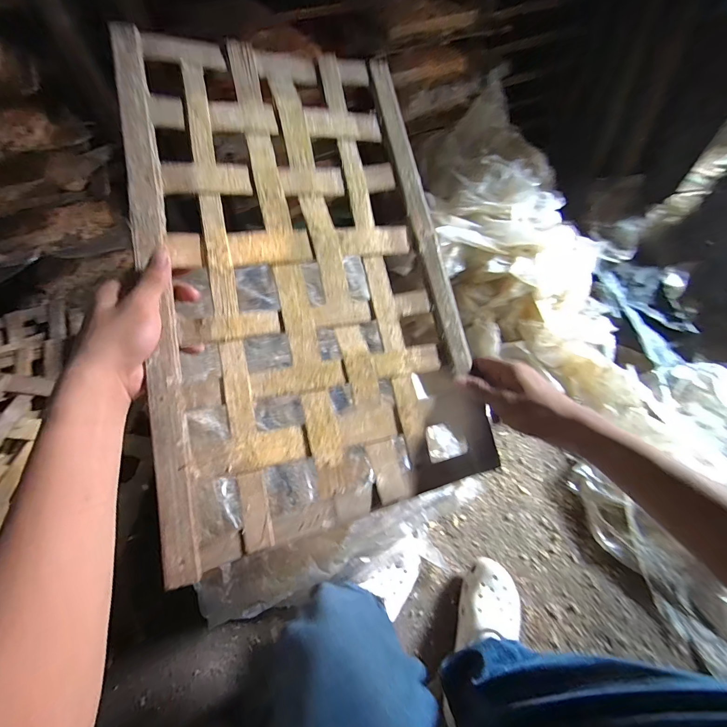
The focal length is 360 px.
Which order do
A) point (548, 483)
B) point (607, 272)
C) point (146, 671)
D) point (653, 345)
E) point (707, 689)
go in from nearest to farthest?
point (707, 689) → point (146, 671) → point (548, 483) → point (653, 345) → point (607, 272)

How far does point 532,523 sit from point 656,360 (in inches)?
21.02

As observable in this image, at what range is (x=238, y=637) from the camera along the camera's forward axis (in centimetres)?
65.1

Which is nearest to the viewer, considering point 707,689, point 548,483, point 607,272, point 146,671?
point 707,689

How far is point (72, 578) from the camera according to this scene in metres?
0.22

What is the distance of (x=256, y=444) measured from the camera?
327 mm

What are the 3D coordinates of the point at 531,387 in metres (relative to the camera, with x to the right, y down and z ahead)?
(0.163, 0.023, 0.349)

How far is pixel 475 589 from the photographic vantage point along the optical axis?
0.65 meters

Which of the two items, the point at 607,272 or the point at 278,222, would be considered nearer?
the point at 278,222

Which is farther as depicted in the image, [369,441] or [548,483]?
[548,483]

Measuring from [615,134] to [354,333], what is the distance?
4.281ft

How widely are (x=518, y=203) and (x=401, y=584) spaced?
874 mm

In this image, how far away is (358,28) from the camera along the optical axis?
870 mm

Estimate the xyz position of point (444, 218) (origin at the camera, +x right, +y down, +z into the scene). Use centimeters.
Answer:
(18.9, -34.0, 84.3)

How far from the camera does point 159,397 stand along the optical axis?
1.004 feet

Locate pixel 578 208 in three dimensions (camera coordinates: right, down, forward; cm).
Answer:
(81.3, -58.5, 136.0)

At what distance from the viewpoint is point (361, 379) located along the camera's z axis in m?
0.37

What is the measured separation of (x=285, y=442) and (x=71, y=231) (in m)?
0.77

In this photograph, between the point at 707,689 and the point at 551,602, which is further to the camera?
the point at 551,602

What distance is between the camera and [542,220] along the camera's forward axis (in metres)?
0.94

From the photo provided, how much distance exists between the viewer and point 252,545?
30.4 centimetres

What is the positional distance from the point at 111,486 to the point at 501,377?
0.36m

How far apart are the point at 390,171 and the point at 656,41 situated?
1.08 meters
